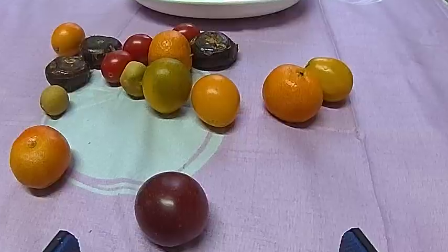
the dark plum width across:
3.8 cm
